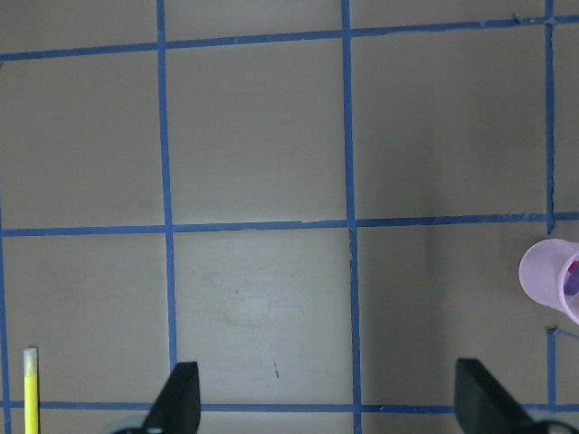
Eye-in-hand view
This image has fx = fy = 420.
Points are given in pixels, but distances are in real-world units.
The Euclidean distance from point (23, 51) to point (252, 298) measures 45.7 cm.
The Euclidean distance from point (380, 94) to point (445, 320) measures 29.7 cm.
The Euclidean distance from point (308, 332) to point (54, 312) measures 34.7 cm.
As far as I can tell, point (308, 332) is 54.4 cm from the camera.
